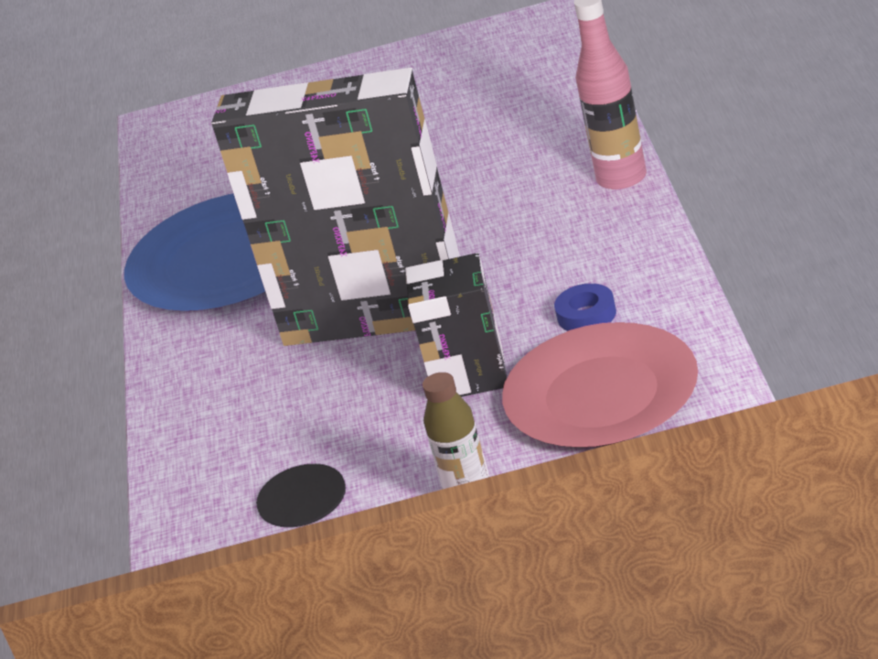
The bottle at pixel (x=607, y=103) and the spot at pixel (x=392, y=309) are 0.3 m apart.
Seen from the camera, the coaster at pixel (x=301, y=495) lies at a depth of 2.0 m.
Measured from the camera, the box at pixel (x=456, y=323) is 2.0 m away.
Relative to the camera, the bottle at pixel (x=607, y=103) sits at a depth of 2.3 m.
The z-distance from the camera to the spot at pixel (x=392, y=309) is 2.2 m.
Going straight from the coaster at pixel (x=301, y=495) to the box at pixel (x=456, y=323) covers 0.2 m.
Seen from the camera, the spot at pixel (x=799, y=19) lies at a depth of 3.9 m.
